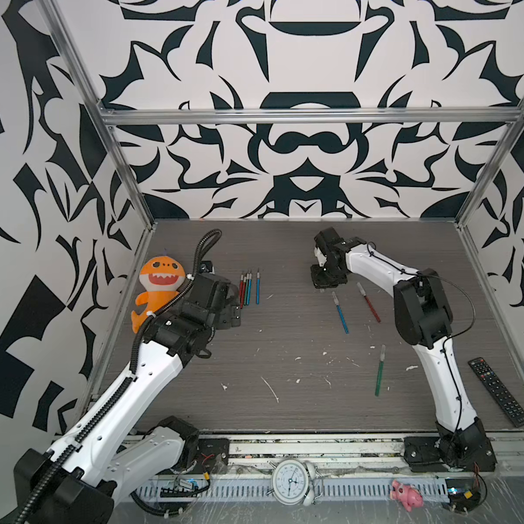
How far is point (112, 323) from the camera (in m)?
1.026
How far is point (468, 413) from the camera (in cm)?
66.2
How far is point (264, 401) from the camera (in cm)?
83.5
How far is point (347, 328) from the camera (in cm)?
96.6
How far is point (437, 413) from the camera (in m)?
0.689
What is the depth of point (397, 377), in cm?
87.0
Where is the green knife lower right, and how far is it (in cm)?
(382, 356), 90.2 cm
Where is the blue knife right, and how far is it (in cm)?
(343, 319), 98.6 cm
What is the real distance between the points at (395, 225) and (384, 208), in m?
0.082
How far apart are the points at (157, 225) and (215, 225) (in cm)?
21.5
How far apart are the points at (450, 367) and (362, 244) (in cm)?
31.5
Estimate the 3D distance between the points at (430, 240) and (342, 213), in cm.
33.6
